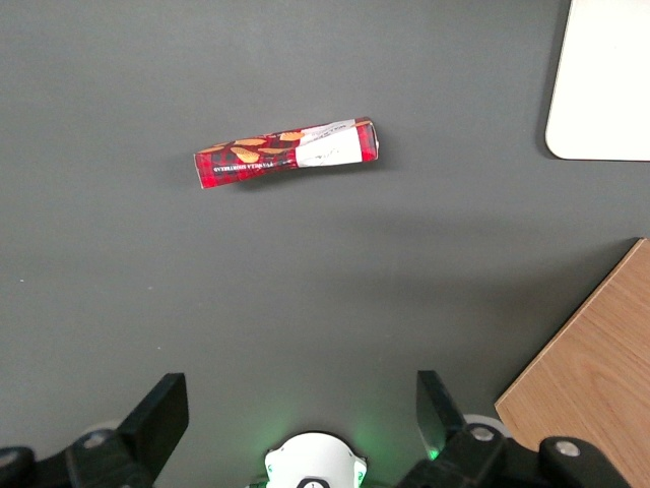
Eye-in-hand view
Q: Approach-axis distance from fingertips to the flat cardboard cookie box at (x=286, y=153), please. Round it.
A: 31 centimeters
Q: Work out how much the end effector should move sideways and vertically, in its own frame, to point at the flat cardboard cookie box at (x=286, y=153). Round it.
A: 3 centimeters left, 11 centimeters up
